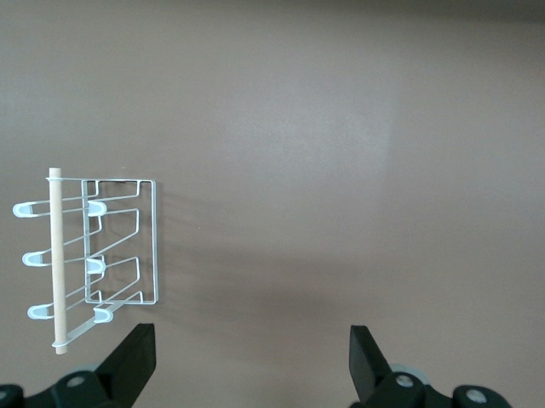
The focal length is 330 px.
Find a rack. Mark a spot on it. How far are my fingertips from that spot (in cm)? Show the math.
Where the fingertips would meet: at (254, 332), depth: about 16.4 cm
Rack: at (116, 282), depth: about 61.2 cm
Ahead = object depth - fingertip depth = 61.2 - 16.4 = 44.8 cm
Right of the fingertips: about -28.6 cm
Down from the fingertips: about 7.8 cm
Total distance = sqrt(ahead^2 + right^2 + down^2) = sqrt(44.8^2 + (-28.6)^2 + 7.8^2) = 53.7 cm
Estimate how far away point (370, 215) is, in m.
0.58
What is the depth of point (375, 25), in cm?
54.9
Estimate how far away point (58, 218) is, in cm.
43.2
